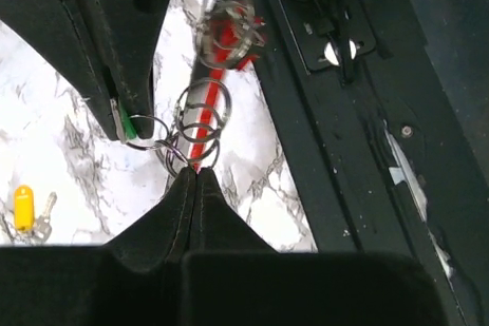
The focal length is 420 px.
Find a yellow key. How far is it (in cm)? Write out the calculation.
Location: (24, 199)
Endpoints: (24, 186), (24, 231)
Size in the image = 231 − 186 = 45 px
Real size ≈ 4.8 cm
Distance from the camera = focal length × real size / size in the image = 420 × 4.8 / 45 = 44.8 cm
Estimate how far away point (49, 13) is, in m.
0.086
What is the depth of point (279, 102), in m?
0.414
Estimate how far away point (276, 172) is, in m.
0.402
